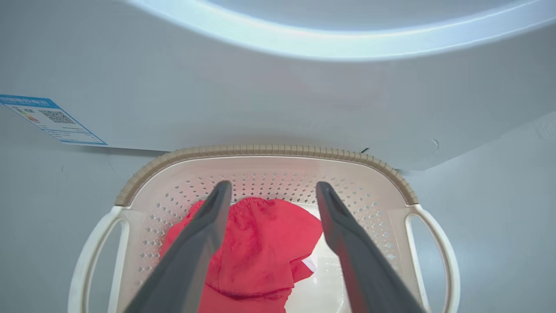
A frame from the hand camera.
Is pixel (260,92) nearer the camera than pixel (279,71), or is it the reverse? Pixel (279,71)
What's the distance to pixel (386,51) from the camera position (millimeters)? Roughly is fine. 135 millimeters
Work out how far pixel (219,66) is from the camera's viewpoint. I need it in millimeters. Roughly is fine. 155 millimeters
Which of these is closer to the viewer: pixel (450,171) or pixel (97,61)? Pixel (97,61)
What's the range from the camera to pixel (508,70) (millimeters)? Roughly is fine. 144 millimeters
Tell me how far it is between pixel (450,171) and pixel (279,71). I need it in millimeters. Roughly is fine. 475 millimeters
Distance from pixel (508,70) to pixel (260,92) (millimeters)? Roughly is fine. 186 millimeters
